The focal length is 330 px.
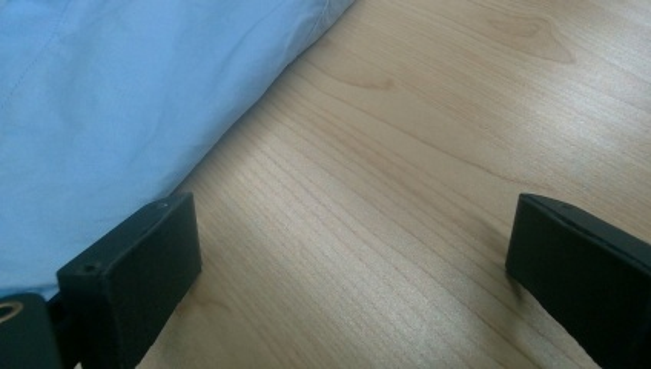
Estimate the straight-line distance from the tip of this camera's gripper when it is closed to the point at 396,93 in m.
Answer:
0.05

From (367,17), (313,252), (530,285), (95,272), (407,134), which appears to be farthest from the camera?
(367,17)

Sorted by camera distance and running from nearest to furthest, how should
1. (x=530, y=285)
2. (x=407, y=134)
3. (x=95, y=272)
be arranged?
(x=95, y=272) → (x=530, y=285) → (x=407, y=134)

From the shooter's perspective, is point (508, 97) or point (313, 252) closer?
point (313, 252)

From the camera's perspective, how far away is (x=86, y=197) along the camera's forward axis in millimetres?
101

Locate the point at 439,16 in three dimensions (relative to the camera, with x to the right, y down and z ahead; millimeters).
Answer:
(52, -76, 150)

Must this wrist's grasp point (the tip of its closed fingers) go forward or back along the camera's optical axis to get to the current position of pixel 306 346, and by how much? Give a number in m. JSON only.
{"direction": "back", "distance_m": 0.025}

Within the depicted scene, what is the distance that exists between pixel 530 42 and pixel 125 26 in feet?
0.56

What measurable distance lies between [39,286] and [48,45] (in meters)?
0.11

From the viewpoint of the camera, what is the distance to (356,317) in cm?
9.1

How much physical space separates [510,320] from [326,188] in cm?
6.5

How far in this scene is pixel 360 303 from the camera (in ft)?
0.30

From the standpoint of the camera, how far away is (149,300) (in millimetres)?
65

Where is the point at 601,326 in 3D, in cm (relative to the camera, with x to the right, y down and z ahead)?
(5.2, 2.7, 6.3)

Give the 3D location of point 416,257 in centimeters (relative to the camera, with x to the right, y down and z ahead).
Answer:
(2.7, 2.2, 9.9)

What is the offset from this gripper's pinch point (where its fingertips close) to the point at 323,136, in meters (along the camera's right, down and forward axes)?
(-0.009, -0.024, 0.007)

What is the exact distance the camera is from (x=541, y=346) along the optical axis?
8.8cm

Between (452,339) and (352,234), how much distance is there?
39mm

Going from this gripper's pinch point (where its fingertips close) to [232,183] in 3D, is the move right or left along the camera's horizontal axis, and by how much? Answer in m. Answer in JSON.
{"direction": "left", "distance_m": 0.039}

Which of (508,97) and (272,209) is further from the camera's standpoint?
(508,97)

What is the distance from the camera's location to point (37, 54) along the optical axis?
131mm

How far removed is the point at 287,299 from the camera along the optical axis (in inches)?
3.67

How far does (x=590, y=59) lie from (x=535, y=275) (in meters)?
0.11

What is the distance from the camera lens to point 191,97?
0.367 ft

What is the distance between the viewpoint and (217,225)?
0.339ft

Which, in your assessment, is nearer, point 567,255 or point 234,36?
point 567,255

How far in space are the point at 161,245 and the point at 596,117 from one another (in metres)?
0.15
